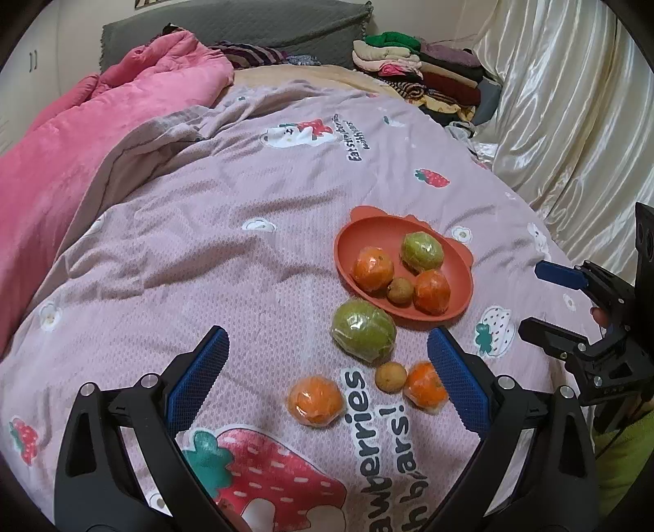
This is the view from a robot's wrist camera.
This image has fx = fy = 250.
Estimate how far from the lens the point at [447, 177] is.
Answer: 423 millimetres
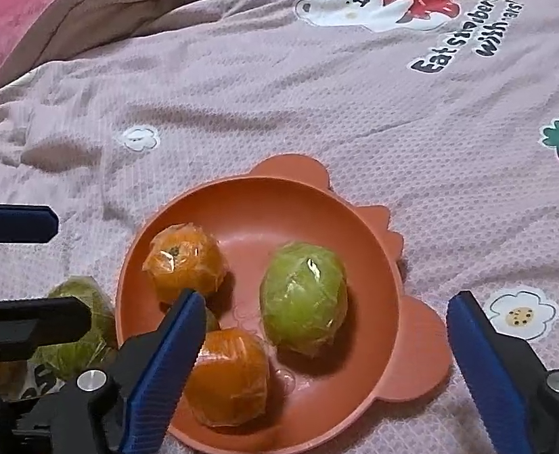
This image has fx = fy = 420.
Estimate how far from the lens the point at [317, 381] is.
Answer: 172 millimetres
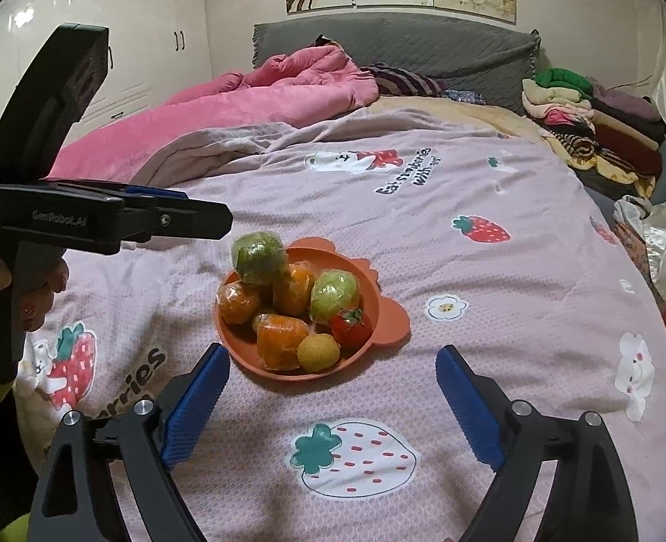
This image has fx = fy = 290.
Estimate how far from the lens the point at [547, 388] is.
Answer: 161 millimetres
